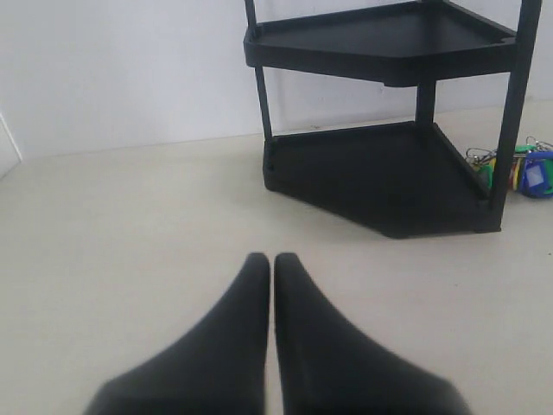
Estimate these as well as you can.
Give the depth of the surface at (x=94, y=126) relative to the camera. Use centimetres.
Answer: 70 centimetres.
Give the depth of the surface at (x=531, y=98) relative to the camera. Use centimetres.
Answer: 65 centimetres.
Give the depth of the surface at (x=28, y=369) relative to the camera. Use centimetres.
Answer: 36 centimetres.
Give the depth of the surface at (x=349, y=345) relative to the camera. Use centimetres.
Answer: 7 centimetres.
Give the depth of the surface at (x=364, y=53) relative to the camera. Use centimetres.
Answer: 37 centimetres.
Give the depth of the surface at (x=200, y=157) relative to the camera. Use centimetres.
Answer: 66 centimetres.
